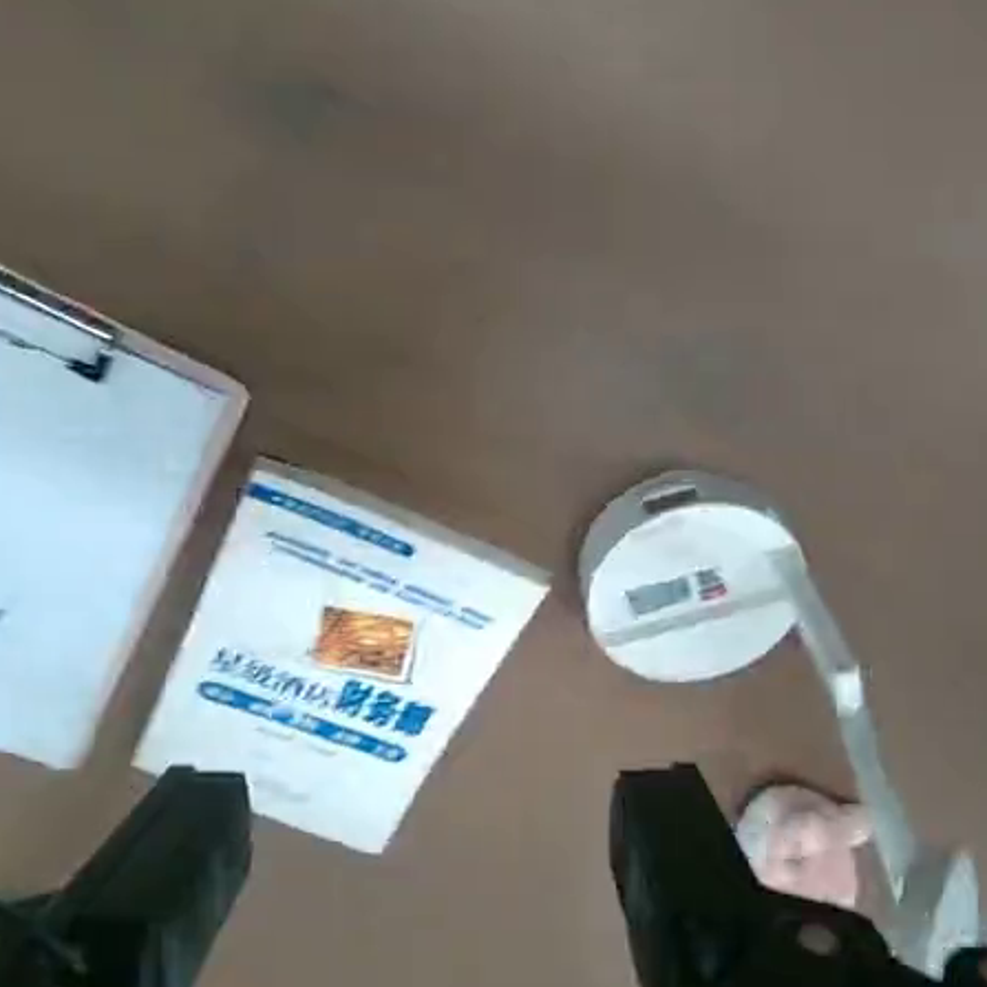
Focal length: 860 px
Would you mind estimating how wide the book is (inches)? -> 6.7 inches
